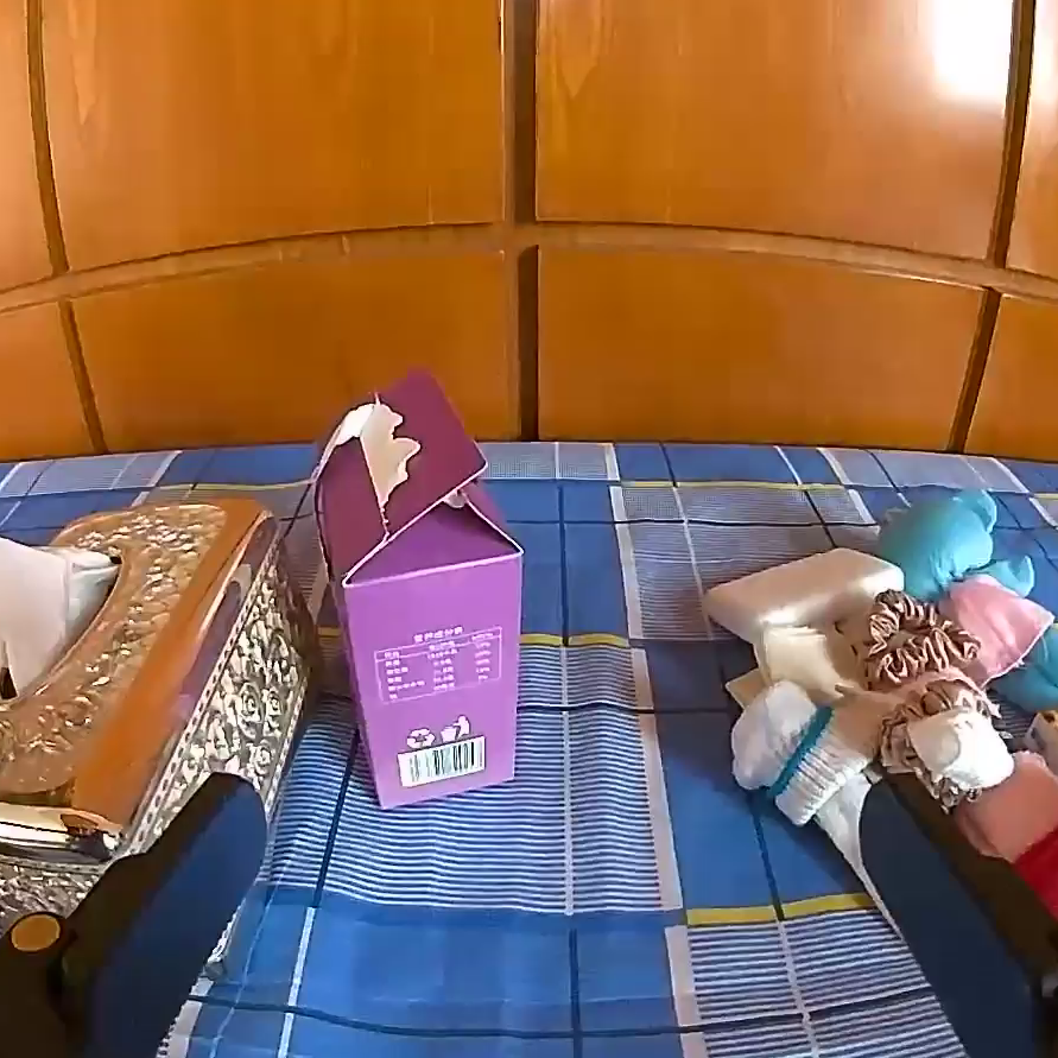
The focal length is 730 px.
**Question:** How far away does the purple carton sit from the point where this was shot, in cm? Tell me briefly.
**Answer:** Around 22.5 cm.

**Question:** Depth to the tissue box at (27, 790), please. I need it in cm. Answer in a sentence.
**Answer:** The camera is 15.6 cm from the tissue box at (27, 790).

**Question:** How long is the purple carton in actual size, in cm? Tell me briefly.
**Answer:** 16.1 cm end to end.

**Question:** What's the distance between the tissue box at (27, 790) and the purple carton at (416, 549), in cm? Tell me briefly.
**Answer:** Roughly 14.1 cm in a straight line.

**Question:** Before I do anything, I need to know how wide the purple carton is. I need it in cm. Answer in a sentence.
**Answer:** That'd be about 6.0 cm.

